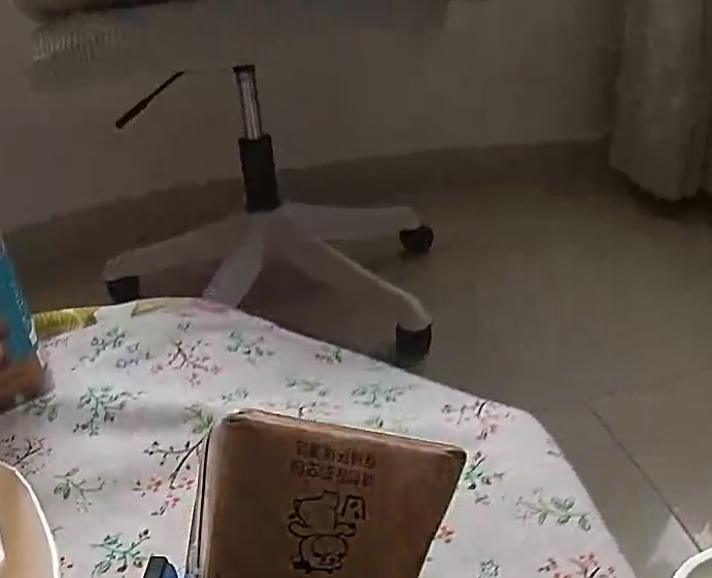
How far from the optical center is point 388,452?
7.5 centimetres

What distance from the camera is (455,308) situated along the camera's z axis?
39.95 inches

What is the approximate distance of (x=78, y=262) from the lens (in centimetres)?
121.7

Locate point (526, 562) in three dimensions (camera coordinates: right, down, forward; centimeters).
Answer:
(9.2, 13.7, 30.2)

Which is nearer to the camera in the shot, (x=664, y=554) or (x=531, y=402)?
(x=664, y=554)

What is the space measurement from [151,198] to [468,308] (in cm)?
70.2

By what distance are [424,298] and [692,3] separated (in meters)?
0.892

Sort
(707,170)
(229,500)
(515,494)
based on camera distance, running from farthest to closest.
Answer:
1. (707,170)
2. (515,494)
3. (229,500)

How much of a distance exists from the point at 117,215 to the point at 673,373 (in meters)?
1.093

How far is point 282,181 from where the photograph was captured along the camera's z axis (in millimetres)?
1374

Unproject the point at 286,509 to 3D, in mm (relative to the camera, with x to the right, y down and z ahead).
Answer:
(-8, 27, 74)

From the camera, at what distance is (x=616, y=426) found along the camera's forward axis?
77.3cm

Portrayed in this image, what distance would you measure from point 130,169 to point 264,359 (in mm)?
920

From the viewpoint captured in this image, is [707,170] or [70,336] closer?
[70,336]

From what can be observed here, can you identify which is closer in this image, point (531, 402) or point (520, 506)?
point (520, 506)

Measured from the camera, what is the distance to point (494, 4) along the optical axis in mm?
1327

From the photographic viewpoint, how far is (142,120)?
121.8 cm

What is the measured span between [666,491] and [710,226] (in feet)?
2.974

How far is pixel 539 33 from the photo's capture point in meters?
1.387

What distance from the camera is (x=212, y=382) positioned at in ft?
1.438

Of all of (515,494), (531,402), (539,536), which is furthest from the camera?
(531,402)

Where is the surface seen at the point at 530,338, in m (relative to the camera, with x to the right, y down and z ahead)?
(0.265, 0.067, 0.942)

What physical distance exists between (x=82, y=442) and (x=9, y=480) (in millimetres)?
130
